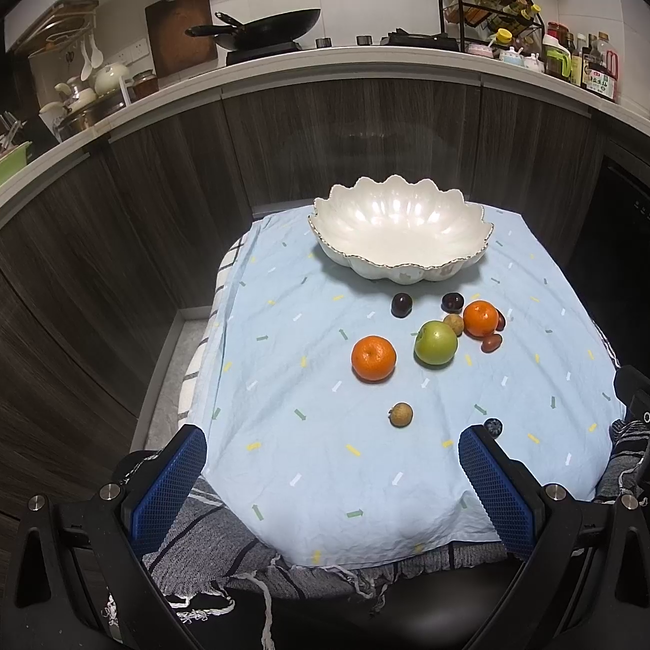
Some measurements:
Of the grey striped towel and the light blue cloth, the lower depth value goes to the grey striped towel.
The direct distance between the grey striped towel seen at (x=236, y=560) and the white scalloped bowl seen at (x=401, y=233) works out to 51.7cm.
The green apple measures 4.6cm across.
